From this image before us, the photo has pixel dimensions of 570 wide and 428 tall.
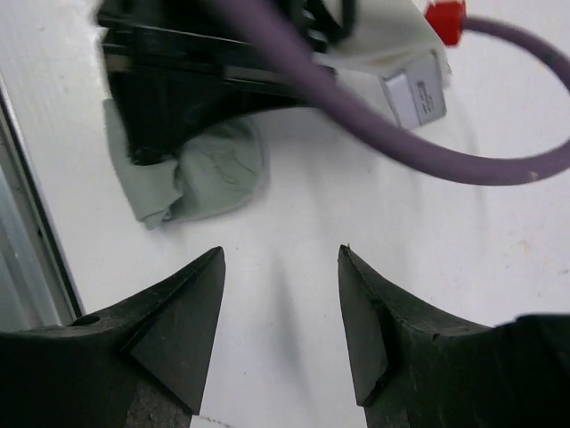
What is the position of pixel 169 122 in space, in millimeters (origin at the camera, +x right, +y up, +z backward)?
(-64, 47, -183)

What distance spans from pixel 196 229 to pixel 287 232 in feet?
0.209

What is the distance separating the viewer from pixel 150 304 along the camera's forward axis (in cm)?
8.7

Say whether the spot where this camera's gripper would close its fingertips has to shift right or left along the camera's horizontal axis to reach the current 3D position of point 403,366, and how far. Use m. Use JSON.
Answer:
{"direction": "right", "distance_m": 0.025}

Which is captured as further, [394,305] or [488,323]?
[488,323]

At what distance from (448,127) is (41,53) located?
10.97 inches

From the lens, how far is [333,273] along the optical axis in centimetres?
26.3

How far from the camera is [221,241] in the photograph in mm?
246

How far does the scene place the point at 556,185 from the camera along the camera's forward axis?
28.4 centimetres

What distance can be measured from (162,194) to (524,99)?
0.277 meters

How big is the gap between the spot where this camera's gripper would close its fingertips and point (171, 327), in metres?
0.069

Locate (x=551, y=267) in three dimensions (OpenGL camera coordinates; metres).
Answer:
(0.220, -0.046, -0.294)

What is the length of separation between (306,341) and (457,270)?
13.3 centimetres

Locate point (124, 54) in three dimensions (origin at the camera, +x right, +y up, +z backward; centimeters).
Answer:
(-6.2, 5.8, -12.7)

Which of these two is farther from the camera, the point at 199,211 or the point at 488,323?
the point at 488,323

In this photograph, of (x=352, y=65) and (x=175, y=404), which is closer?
(x=175, y=404)

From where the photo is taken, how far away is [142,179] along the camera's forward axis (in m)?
0.214

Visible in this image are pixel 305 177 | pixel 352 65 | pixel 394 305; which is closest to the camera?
pixel 394 305

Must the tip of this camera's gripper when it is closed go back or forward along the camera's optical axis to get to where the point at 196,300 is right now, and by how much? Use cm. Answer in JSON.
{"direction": "back", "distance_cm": 4.3}

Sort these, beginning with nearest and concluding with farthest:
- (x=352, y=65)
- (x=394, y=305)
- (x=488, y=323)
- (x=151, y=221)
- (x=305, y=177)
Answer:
(x=394, y=305)
(x=352, y=65)
(x=151, y=221)
(x=305, y=177)
(x=488, y=323)

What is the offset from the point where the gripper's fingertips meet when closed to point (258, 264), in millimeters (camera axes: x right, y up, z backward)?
(-19, -19, -104)

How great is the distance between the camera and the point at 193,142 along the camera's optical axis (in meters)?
0.222

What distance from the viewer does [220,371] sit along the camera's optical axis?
0.259m

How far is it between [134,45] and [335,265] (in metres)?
0.191

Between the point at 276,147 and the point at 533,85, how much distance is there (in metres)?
0.206

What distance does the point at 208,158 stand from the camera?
228 mm

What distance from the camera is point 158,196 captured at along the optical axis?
217mm
